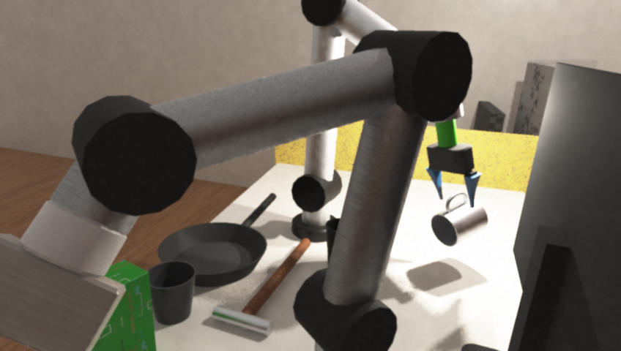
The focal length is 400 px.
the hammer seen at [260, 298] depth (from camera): 0.771 m.
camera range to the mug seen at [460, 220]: 0.867 m.
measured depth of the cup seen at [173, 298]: 0.698 m.
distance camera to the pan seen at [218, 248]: 0.979 m.
